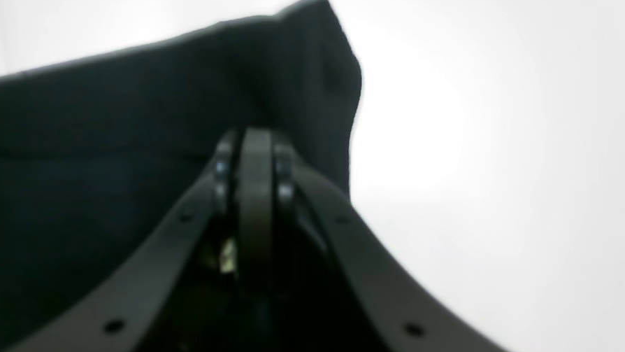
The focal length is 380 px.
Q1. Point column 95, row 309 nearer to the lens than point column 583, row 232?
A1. yes

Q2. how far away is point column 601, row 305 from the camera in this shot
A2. From where the picture was taken, point column 601, row 305 is about 8.7 in away.

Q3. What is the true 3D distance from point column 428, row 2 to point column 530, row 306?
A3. Going straight from point column 428, row 2 to point column 530, row 306 covers 6.6 in.

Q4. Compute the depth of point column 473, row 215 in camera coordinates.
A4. The z-distance from the camera to point column 473, row 215 is 8.3 in.

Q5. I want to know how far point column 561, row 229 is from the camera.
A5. The photo places point column 561, row 229 at a depth of 8.6 in.

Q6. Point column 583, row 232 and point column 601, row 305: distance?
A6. The straight-line distance between point column 583, row 232 and point column 601, row 305 is 1.6 in.

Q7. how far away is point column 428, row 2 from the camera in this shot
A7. The photo places point column 428, row 2 at a depth of 8.4 in.

